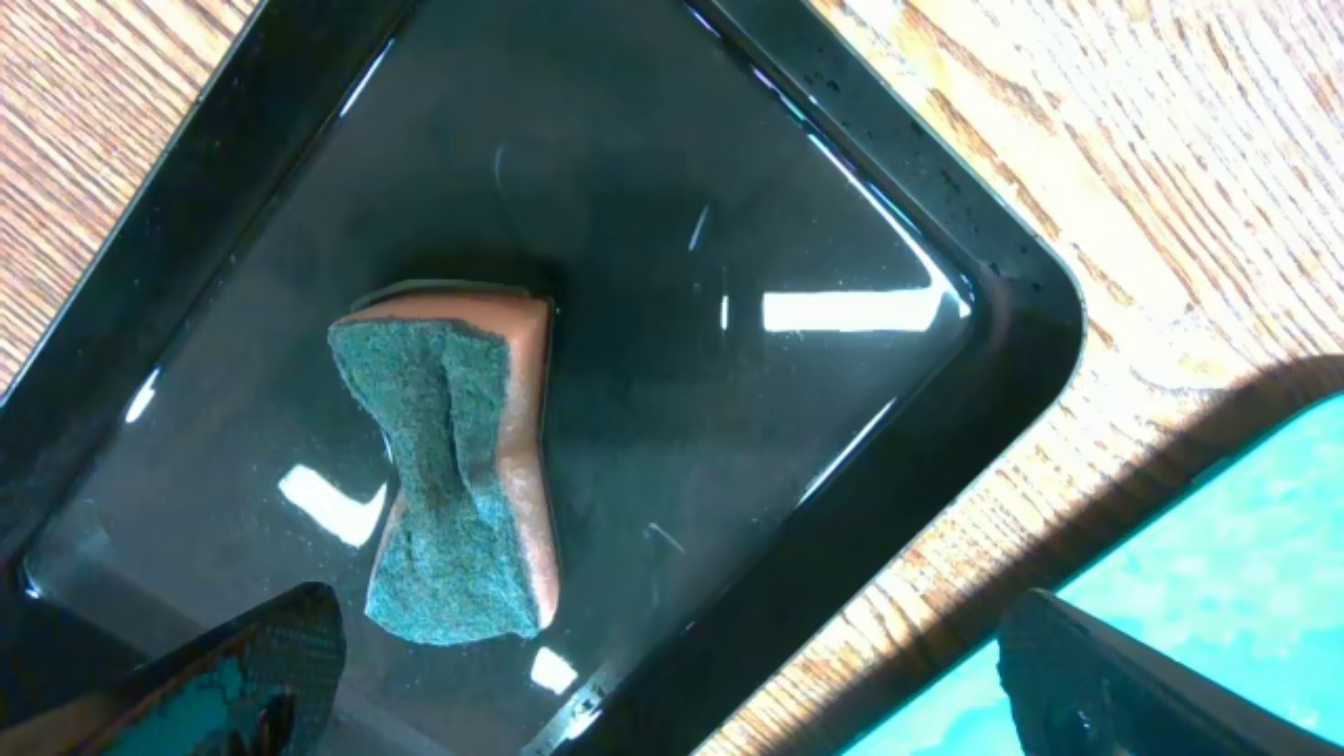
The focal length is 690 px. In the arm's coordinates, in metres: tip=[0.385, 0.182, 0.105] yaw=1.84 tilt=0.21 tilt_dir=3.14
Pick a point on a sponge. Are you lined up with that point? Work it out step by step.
Sponge: pixel (454, 488)
Where the gripper would land: (650, 404)
Error right in the image ≈ -0.051 m
Error up in the image ≈ -0.014 m
Image right, in the arm's axes = (cos(yaw), sin(yaw)) = (cos(1.84), sin(1.84)) = (-0.266, 0.964)
Image up, in the arm's axes = (-sin(yaw), cos(yaw)) = (-0.964, -0.266)
Move = error right * image right + error up * image up = -0.051 * (-0.266, 0.964) + (-0.014) * (-0.964, -0.266) = (0.027, -0.045) m
Target = tip + move = (0.385, 0.182) + (0.027, -0.045) = (0.412, 0.137) m
Distance to move = sqrt(0.027^2 + (-0.045)^2) = 0.052 m
Lined up (within 0.02 m)? 0.052 >= 0.02, so no
